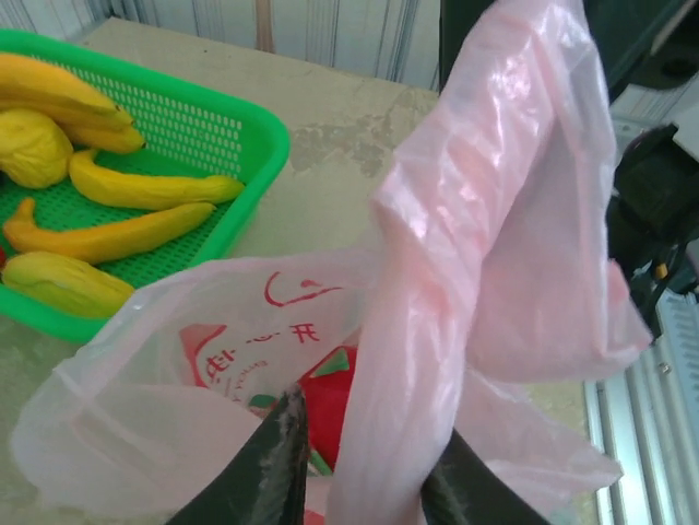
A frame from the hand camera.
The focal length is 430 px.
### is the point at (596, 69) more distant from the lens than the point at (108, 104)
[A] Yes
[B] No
B

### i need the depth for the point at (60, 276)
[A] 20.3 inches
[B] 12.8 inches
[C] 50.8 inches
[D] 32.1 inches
B

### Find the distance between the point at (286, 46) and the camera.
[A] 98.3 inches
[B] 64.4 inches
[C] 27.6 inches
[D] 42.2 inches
C

